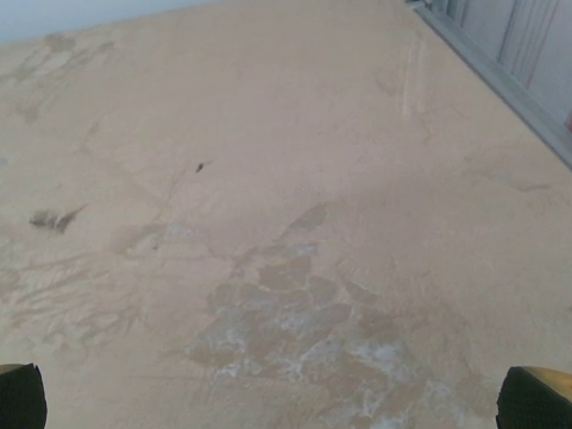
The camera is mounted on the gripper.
pixel (214, 303) distance from lens (centimetres) ... 24.3
farthest of pixel (20, 345) and pixel (501, 133) ... pixel (501, 133)
the ribbed metal panels at (553, 44) z distance from camera (centimetres) ... 37.9
the worktop at (244, 174) vs pixel (388, 317) farther ... worktop at (244, 174)
